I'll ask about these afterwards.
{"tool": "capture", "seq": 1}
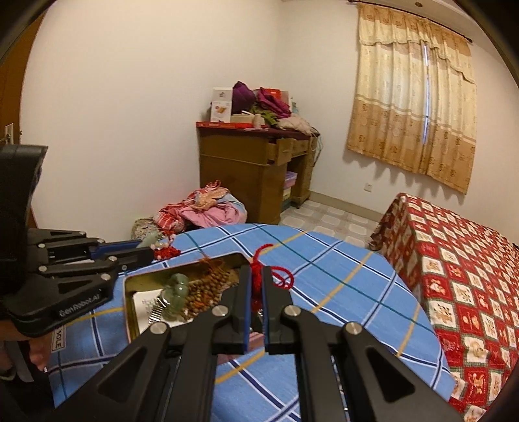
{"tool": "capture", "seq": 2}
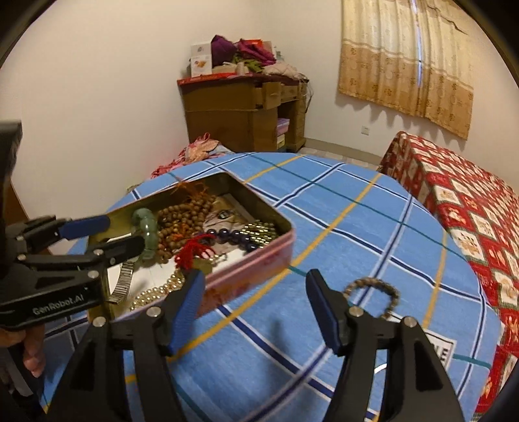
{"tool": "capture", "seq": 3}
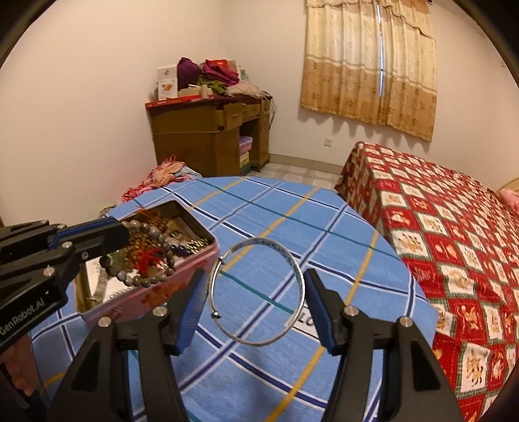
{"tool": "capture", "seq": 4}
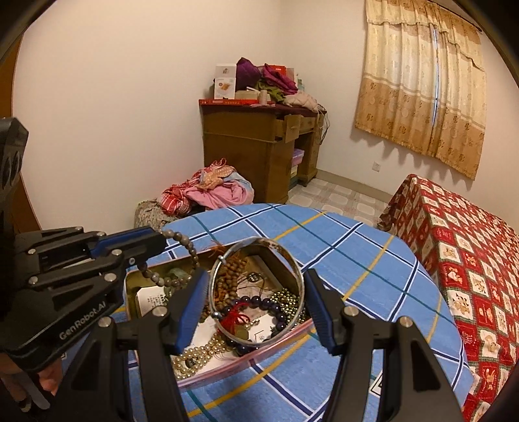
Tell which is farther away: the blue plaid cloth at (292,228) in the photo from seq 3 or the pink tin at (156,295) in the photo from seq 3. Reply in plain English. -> The blue plaid cloth is further.
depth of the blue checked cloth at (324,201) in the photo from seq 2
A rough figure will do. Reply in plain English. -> Around 1 ft.
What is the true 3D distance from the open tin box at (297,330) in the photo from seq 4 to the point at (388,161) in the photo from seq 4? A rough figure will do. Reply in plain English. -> Close to 7 ft.
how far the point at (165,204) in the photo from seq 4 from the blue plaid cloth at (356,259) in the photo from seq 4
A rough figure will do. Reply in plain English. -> That's roughly 4 ft.
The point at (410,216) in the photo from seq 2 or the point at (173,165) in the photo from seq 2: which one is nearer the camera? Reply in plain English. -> Closer: the point at (410,216) in the photo from seq 2
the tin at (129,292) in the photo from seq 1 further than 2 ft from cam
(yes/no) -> No.
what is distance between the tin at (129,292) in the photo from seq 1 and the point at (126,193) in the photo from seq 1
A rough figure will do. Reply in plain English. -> roughly 3 ft
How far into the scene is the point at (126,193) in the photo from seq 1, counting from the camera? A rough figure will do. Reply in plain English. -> The depth is 3 ft.
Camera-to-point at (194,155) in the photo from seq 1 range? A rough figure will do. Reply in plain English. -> About 5 ft from the camera.
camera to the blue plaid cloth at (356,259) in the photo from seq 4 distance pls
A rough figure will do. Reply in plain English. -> Approximately 1 ft.
